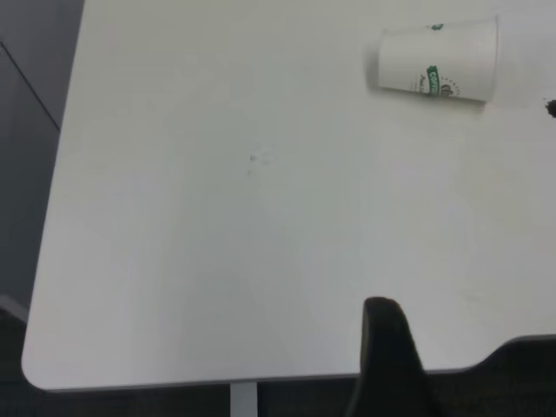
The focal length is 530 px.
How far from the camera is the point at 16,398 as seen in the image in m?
1.277

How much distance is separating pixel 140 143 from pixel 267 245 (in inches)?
7.49

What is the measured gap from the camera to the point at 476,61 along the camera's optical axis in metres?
0.546

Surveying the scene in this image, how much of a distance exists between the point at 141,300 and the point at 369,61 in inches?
14.84

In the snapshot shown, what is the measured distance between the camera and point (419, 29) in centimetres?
57.9

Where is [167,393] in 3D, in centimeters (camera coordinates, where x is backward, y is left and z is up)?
(-125.8, 27.4, -42.1)

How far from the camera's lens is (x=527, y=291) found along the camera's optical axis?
0.494 m

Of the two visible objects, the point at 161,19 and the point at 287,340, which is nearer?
the point at 287,340

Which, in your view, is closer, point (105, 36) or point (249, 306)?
point (249, 306)

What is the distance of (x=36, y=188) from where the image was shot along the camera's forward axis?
0.921m

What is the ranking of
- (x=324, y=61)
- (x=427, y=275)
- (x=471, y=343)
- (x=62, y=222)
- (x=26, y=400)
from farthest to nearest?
1. (x=26, y=400)
2. (x=324, y=61)
3. (x=62, y=222)
4. (x=427, y=275)
5. (x=471, y=343)

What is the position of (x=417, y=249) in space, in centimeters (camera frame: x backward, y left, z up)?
(-51.8, -13.0, -3.4)

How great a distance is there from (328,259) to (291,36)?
0.990ft

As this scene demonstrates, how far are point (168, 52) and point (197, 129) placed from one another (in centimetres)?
12.5

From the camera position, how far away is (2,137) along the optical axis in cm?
82.6

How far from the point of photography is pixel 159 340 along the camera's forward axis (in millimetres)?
486

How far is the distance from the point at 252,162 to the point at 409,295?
21.5 cm

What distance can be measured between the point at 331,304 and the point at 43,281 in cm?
27.8

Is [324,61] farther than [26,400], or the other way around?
[26,400]

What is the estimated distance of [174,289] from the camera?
50.9cm

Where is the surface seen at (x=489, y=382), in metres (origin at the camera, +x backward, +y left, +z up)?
(-1.205, -0.461, -0.377)

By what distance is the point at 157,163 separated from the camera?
1.894ft

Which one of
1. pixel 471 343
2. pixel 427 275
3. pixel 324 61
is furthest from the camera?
pixel 324 61
